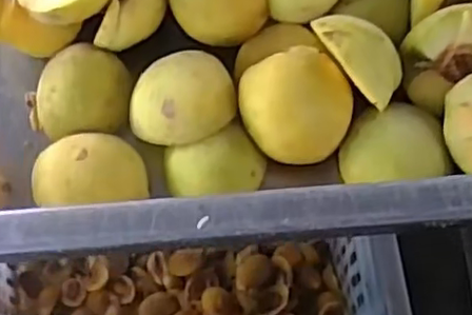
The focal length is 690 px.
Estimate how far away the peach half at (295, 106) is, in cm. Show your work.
Edges: (297, 46), (296, 166)
True span ≈ 6.3 cm
Span in the image = √((297 − 296)² + (166 − 46)²) = 120 px
Depth = focal length × true span ÷ span in the image = 690 × 6.3 ÷ 120 = 36.2 cm
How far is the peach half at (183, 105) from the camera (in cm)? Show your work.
Edges: (130, 99), (236, 100)
True span ≈ 5.7 cm
Span in the image = √((236 − 130)² + (100 − 99)²) = 106 px
Depth = focal length × true span ÷ span in the image = 690 × 5.7 ÷ 106 = 37.1 cm
